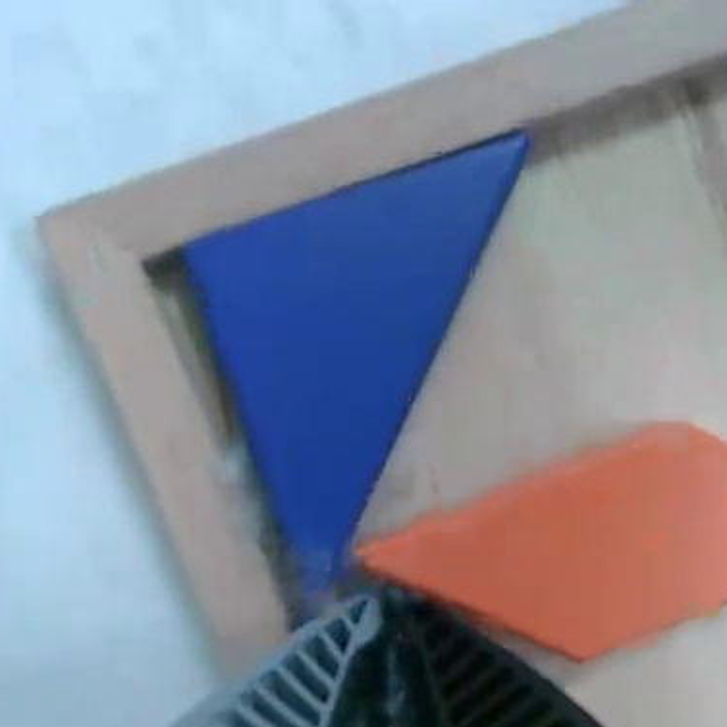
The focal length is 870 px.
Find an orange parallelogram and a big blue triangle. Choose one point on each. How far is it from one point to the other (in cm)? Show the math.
Orange parallelogram: pixel (627, 537), depth: about 13.3 cm
Big blue triangle: pixel (338, 330), depth: about 12.7 cm
Difference across the image: about 5.3 cm
Depth difference = 13.3 - 12.7 = 0.6 cm
Total distance = sqrt(difference across the image^2 + depth difference^2) = sqrt(5.3^2 + 0.6^2) = 5.3 cm
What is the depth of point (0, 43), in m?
0.124
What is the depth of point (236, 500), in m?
0.130
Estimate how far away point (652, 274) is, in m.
0.138
